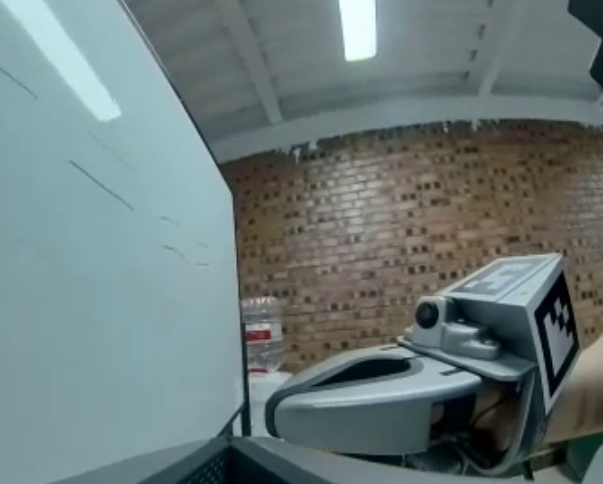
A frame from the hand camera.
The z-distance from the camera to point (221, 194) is 3 feet.
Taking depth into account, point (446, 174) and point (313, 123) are 3 feet apart.
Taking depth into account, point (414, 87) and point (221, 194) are 7 feet apart.
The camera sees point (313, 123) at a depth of 7 feet.
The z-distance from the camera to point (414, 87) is 7 feet.
